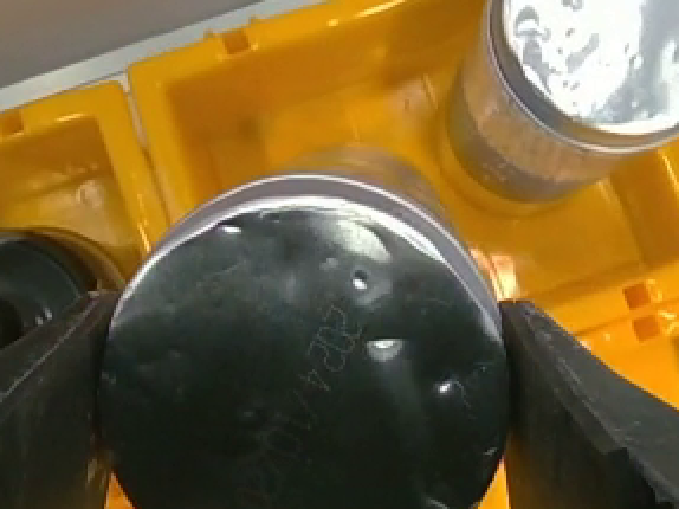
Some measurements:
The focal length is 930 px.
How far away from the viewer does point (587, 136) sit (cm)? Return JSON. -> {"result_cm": 20.5}
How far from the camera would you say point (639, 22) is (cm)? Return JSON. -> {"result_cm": 20.0}
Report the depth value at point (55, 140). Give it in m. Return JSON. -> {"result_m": 0.285}
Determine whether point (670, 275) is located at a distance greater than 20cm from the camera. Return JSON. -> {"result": true}
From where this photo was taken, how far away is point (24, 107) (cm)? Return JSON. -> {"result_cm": 27.6}
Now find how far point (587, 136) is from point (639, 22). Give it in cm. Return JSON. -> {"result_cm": 2.8}
